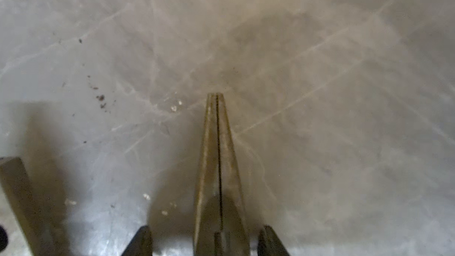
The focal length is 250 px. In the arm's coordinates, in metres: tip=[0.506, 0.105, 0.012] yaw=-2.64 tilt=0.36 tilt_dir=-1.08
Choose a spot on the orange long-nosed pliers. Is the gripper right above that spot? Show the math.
Orange long-nosed pliers: pixel (217, 181)
Spot straight below the gripper: (202, 240)
Gap right in the image ≈ 0.005 m
Gap up in the image ≈ 0.027 m
Image right, in the arm's axes = (cos(yaw), sin(yaw)) = (cos(-2.64), sin(-2.64)) = (-0.877, -0.481)
Image up, in the arm's axes = (-sin(yaw), cos(yaw)) = (0.481, -0.877)
Move = gap right × image right + gap up × image up = 0.005 × (-0.877, -0.481) + 0.027 × (0.481, -0.877) = (0.009, -0.026) m
Target = tip + move = (0.506, 0.105) + (0.009, -0.026) = (0.515, 0.079) m
Distance to move = √(0.009² + (-0.026)²) = 0.028 m
Lined up (within 0.02 m)? 0.028 ≥ 0.02, so no
